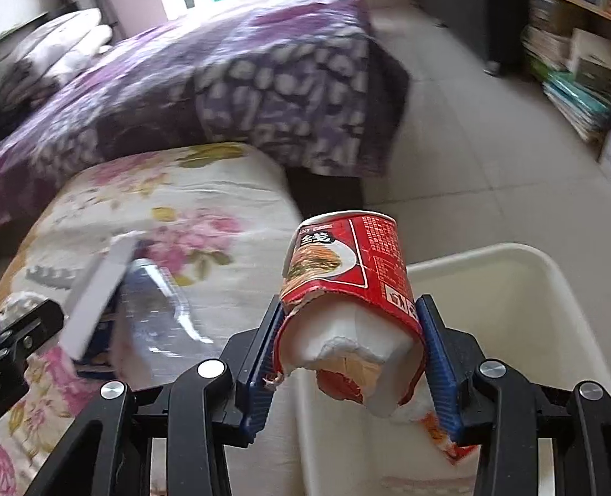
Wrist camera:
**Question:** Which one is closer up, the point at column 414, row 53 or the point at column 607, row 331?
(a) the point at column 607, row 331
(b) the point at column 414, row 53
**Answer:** a

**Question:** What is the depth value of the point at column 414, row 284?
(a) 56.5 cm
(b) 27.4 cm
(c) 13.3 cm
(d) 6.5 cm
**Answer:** b

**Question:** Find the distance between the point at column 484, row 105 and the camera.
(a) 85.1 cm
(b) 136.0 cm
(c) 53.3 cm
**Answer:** a

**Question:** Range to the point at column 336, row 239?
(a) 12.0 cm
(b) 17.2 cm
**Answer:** a

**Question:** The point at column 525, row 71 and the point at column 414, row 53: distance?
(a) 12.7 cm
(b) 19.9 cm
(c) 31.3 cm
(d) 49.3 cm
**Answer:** d

